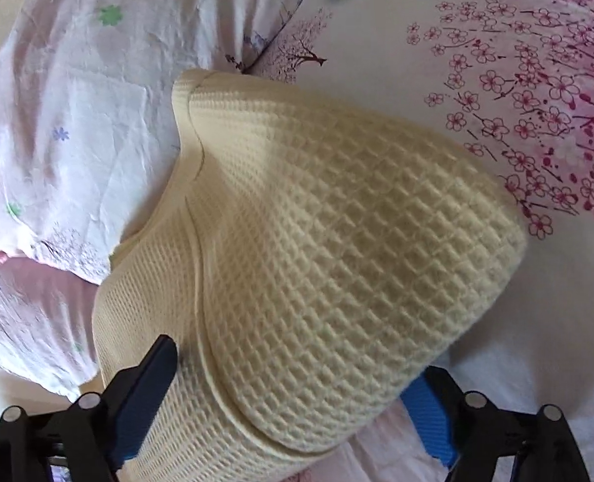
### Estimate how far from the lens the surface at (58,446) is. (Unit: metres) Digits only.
0.047

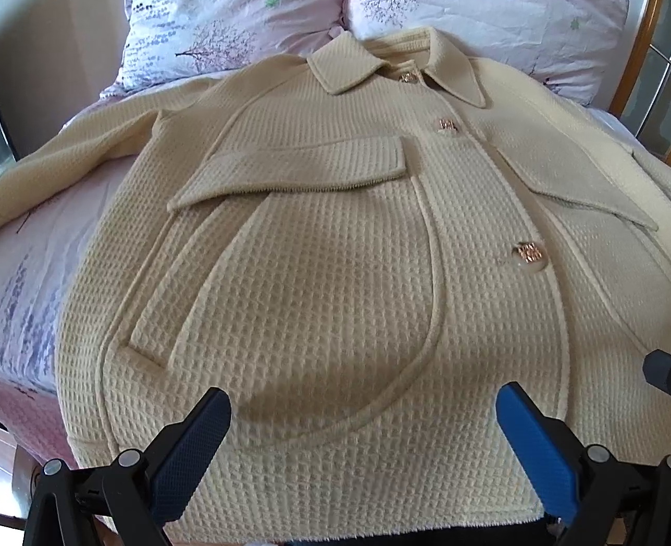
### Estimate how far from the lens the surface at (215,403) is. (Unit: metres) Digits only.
0.098

